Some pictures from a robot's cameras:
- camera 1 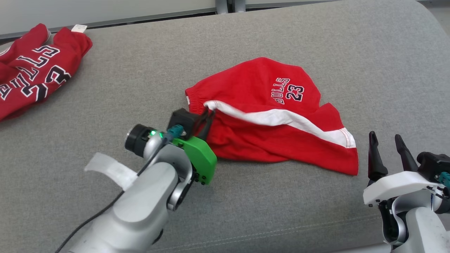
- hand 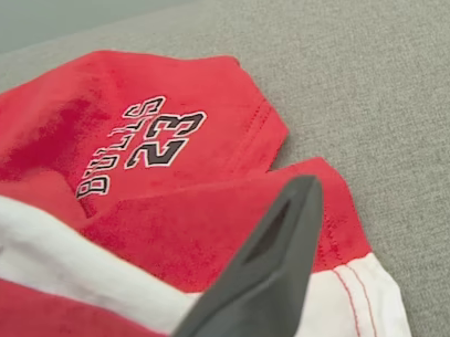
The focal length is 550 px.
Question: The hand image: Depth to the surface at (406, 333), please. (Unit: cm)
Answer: 16.7 cm.

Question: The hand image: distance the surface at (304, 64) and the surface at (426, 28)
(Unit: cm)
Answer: 7.3 cm.

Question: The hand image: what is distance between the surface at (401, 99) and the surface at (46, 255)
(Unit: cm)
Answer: 16.0 cm.

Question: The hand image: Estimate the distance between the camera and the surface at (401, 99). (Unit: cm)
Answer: 25.5 cm.

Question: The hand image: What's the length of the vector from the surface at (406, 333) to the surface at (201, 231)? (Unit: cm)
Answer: 8.4 cm.

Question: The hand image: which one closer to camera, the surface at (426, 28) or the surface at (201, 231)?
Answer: The surface at (201, 231).

